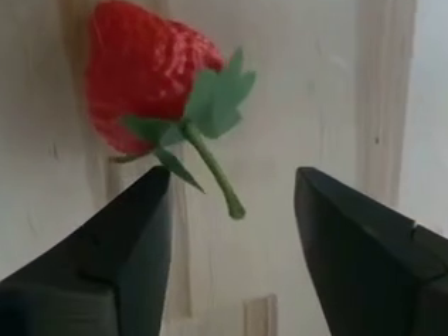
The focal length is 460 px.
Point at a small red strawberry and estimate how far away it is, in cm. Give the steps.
Pixel: (165, 94)
Endpoints: (151, 152), (203, 36)
Size in the image = √((203 − 151)² + (152 − 36)²) = 127 px
Physical size ≈ 3.1 cm
Depth = focal length × physical size / size in the image = 460 × 3.1 / 127 = 11.2 cm
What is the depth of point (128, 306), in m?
0.06
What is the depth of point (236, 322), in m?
0.15
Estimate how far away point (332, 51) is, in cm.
13.1
